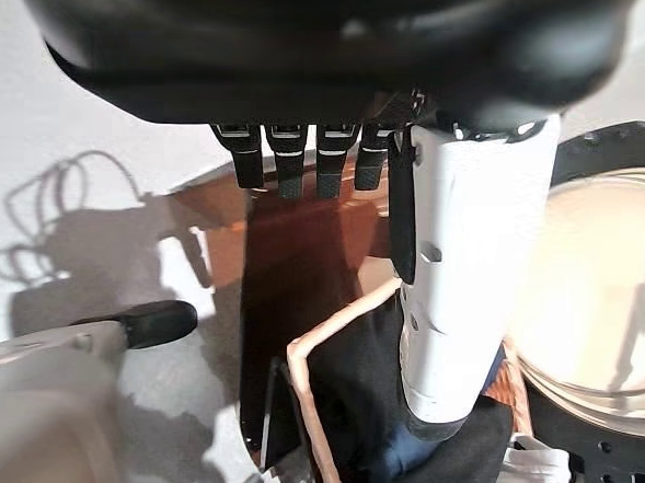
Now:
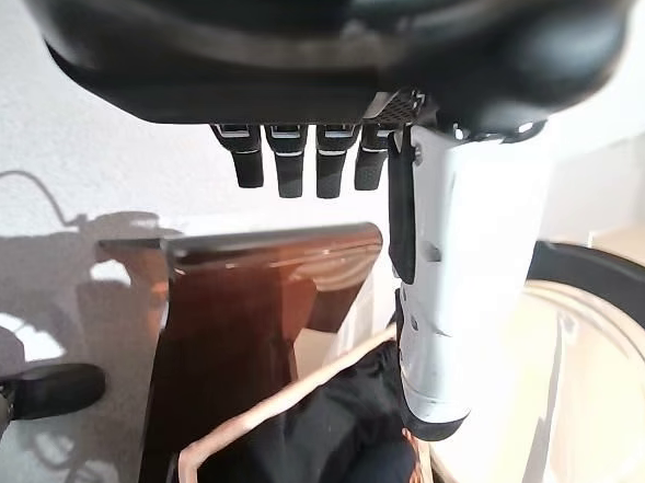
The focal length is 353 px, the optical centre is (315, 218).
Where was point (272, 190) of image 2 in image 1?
hidden
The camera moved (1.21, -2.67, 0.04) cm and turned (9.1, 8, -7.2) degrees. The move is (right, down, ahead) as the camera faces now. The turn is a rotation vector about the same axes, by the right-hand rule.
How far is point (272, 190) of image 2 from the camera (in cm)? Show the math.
Match in image 1: hidden, so can't triangulate
Depth by eye ≈ 79.4 cm
